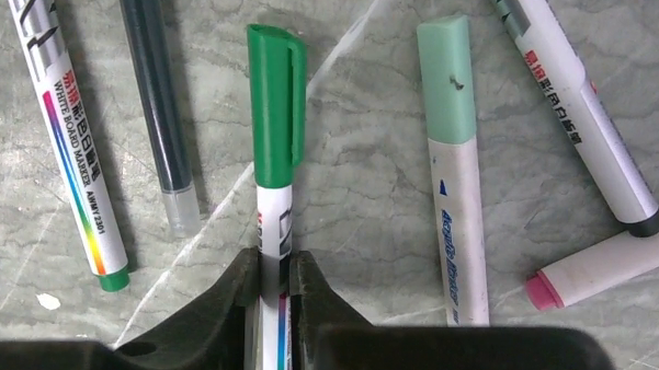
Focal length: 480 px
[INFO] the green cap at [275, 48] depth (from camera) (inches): 4.5
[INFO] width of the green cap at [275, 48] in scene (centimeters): 1.4
